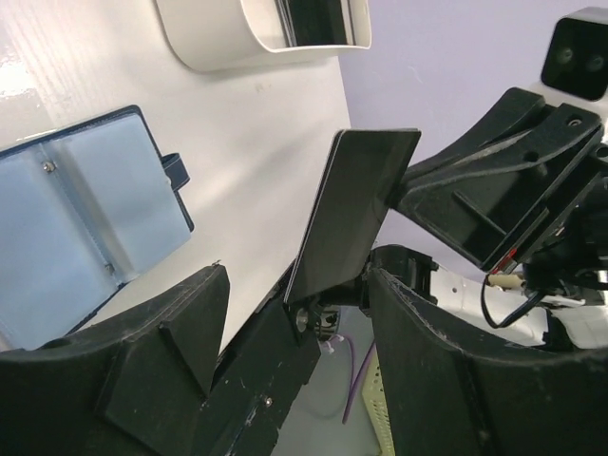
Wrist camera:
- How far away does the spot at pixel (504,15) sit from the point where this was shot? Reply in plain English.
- Depth: 556 mm.
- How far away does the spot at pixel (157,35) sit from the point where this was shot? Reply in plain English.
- Depth: 281 mm.
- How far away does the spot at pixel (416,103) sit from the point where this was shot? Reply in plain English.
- Depth: 661 mm.
